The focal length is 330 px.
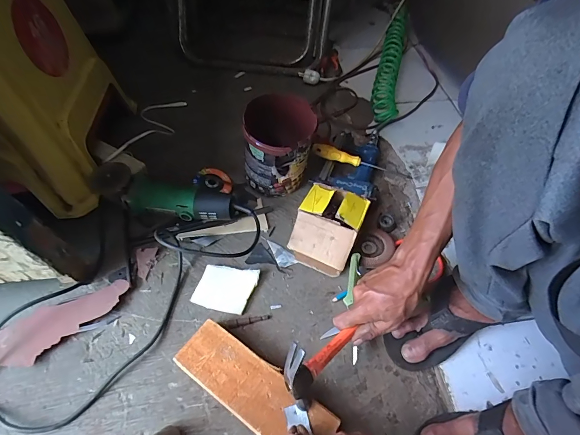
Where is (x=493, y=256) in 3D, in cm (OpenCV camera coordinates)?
(21.3, 4.1, 34.6)

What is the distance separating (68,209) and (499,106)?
69.1cm

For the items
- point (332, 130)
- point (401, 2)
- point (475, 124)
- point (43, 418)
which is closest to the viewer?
point (475, 124)

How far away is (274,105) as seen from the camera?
638 millimetres

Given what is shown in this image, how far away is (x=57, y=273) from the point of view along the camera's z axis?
504 mm

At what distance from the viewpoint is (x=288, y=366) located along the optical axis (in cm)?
41.0

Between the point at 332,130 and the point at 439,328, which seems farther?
the point at 332,130

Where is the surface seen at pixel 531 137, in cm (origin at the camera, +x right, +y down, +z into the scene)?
(17.6, -5.8, 24.1)

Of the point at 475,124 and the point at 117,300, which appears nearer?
the point at 475,124

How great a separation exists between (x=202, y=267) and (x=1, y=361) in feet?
1.042

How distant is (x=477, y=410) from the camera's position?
0.471 metres

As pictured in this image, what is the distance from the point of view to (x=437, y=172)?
44.3cm

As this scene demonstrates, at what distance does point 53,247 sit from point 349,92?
767mm

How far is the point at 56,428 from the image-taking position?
0.448 meters

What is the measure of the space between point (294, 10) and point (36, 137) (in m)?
0.973

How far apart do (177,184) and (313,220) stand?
0.927 feet

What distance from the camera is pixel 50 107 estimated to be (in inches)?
21.01

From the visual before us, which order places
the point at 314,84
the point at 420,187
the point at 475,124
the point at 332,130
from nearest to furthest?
the point at 475,124, the point at 420,187, the point at 332,130, the point at 314,84

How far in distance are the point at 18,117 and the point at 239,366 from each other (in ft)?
1.621

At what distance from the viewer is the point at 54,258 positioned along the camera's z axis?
50.2 cm

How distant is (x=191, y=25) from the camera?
95.7cm

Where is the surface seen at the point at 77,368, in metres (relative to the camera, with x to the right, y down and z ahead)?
(-0.320, 0.227, 0.496)
